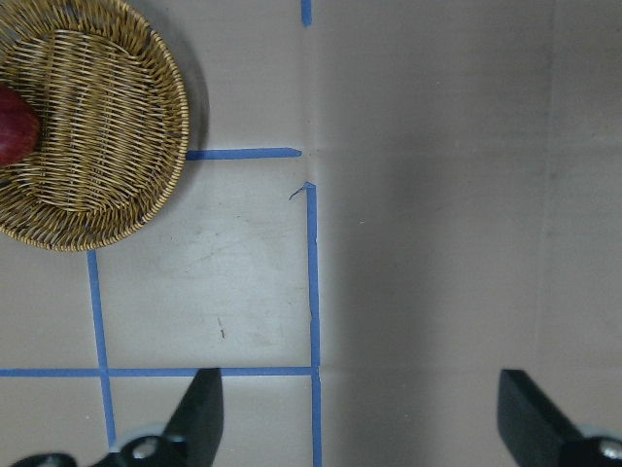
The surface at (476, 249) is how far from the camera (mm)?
around 467 millimetres
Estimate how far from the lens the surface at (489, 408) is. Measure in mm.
around 499 millimetres
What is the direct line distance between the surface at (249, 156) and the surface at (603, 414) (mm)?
around 474 millimetres
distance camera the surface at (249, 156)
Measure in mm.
around 457 millimetres
